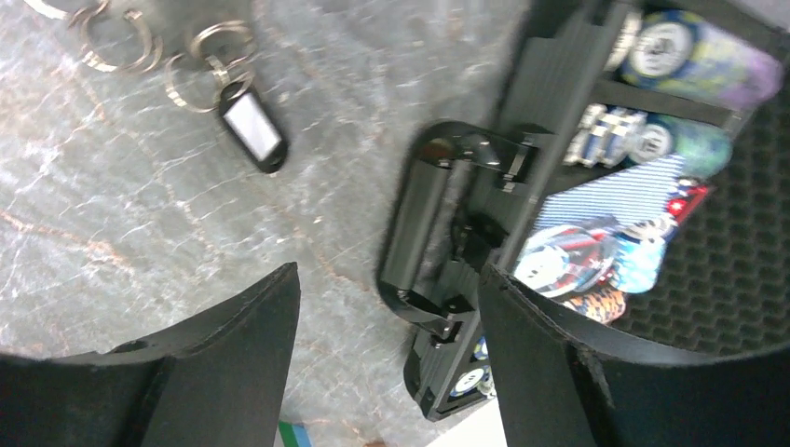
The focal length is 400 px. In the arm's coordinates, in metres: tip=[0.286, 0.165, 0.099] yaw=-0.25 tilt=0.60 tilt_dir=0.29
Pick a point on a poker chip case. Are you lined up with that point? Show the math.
Poker chip case: pixel (495, 168)
Spot straight below the gripper: (305, 175)
Error right in the image ≈ 0.089 m
Error up in the image ≈ 0.002 m
Image right, in the arm's axes = (cos(yaw), sin(yaw)) = (cos(-0.25), sin(-0.25)) = (0.969, -0.247)
Image up, in the arm's axes = (-sin(yaw), cos(yaw)) = (0.247, 0.969)
Move = error right × image right + error up × image up = 0.089 × (0.969, -0.247) + 0.002 × (0.247, 0.969) = (0.087, -0.020) m
Goal = tip + move = (0.286, 0.165) + (0.087, -0.020) = (0.373, 0.145) m
Length of the move = √(0.087² + (-0.020)²) = 0.089 m
Lined up (within 0.02 m)? 0.089 ≥ 0.02, so no
